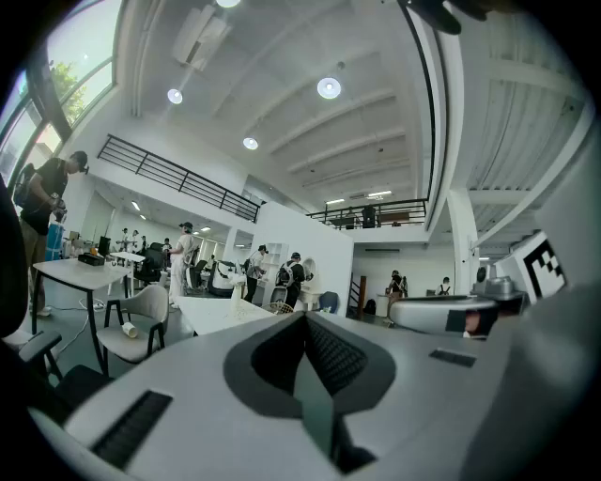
The front-to-back separation from the spot at (313, 269) back to the spot at (271, 210) is 1.57 m.
The front-to-back separation from the spot at (368, 164) back to the spot at (286, 196) is 1.42 m.
The front-to-back separation from the spot at (196, 319) back to the spot at (415, 240) is 2.70 m.
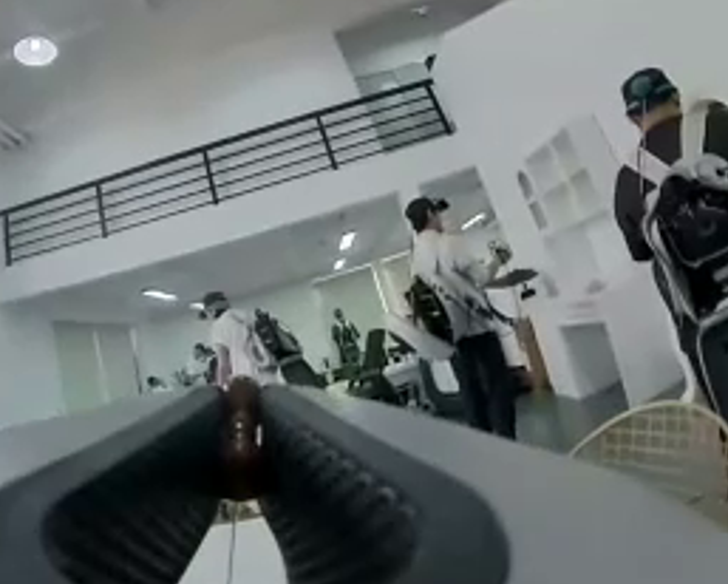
The front-to-back separation from the spot at (607, 293) back to the spot at (219, 63) is 2.04 m.
The front-to-back separation from the spot at (607, 301) back to the spot at (41, 24) is 1.09 m.
The front-to-back separation from the spot at (454, 32) back to the spot at (86, 154) is 0.71 m.
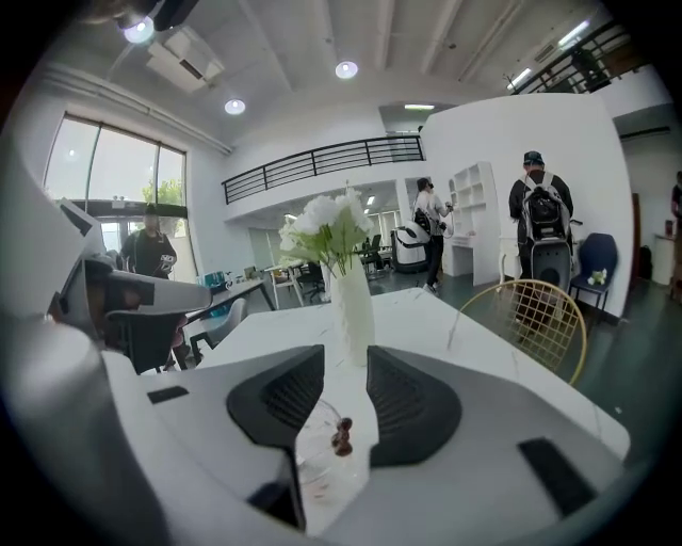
The front-to-back separation from the spot at (315, 237) back to the white flower vase at (353, 309) is 0.05 m.
The front-to-back separation from the spot at (290, 306) back to the spot at (248, 198) is 1.21 m.
The front-to-back separation from the spot at (469, 211) back to the spot at (244, 150) is 1.43 m.
